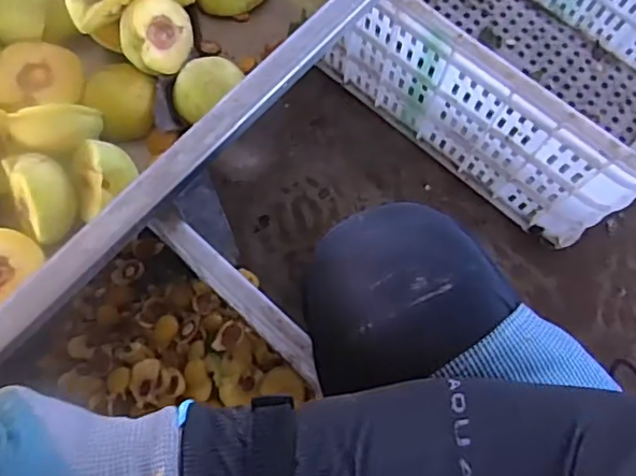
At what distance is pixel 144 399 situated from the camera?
694 millimetres

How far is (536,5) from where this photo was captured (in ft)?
3.190

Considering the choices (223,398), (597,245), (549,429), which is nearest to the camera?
(549,429)

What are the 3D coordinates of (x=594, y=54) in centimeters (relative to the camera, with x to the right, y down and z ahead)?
(45.2, -30.1, 94.9)

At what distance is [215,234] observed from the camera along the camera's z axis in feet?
2.085

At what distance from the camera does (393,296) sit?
1.088ft

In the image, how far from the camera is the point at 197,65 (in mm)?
424

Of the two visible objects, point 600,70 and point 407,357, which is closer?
point 407,357

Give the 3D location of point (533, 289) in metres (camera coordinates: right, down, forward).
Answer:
(0.301, 0.069, 0.848)

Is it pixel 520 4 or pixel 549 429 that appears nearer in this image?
pixel 549 429

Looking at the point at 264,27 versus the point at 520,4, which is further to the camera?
the point at 520,4

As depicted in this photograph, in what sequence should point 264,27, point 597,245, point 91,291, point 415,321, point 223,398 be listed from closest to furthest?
1. point 415,321
2. point 264,27
3. point 223,398
4. point 91,291
5. point 597,245

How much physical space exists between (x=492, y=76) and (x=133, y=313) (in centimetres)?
51.3

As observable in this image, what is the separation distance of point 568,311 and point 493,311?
56.5cm

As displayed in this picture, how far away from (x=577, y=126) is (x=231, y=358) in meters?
0.459

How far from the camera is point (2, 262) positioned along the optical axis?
0.379 meters

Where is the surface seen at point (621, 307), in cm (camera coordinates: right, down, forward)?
(42.8, 9.5, 85.7)

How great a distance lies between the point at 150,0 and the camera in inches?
16.05

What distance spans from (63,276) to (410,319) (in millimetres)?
201

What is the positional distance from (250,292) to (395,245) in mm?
227

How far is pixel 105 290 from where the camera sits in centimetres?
78.9

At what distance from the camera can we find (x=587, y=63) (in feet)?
3.086

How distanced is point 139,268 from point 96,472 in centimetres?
53.9
